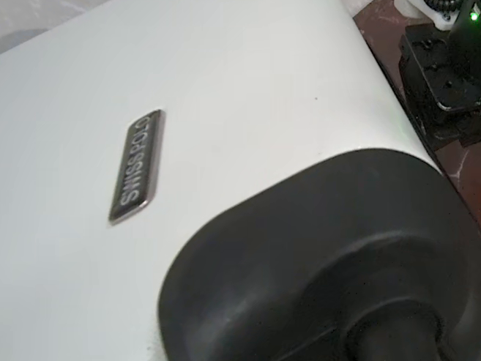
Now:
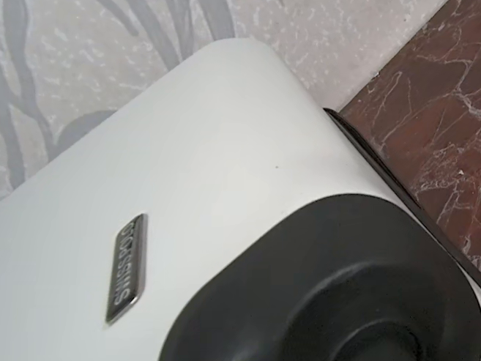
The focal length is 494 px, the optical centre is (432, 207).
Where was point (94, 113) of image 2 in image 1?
[30, 30]
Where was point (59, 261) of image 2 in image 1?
[49, 135]
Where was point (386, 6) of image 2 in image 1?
out of view
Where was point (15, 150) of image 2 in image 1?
out of view
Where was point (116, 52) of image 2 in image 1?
out of view
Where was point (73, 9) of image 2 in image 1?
out of view
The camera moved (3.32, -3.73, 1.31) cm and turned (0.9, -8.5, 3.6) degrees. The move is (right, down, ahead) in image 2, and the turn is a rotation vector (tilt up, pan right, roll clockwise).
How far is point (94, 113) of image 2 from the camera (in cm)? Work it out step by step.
Match in image 1: (30, 30)
Lens distortion: small, but non-square pixels can throw off triangulation
Estimated depth: about 51.8 cm
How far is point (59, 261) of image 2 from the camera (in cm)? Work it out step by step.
Match in image 1: (49, 135)
Lens distortion: small
With the camera's turn undone = (49, 135) rotated by (-0.9, 8.5, -3.6) degrees = (152, 169)
Disparity in x = 152 - 59 = 93 px
Pixels from centre = 152 - 432 = -280 px
Depth = (focal length * move right - pixels from centre * move ahead) / disparity = (494 * 3.32 - (-280) * 1.31) / 93 = (1640.08 - (-366.8)) / 93 = 2006.88 / 93 = 21.6 cm
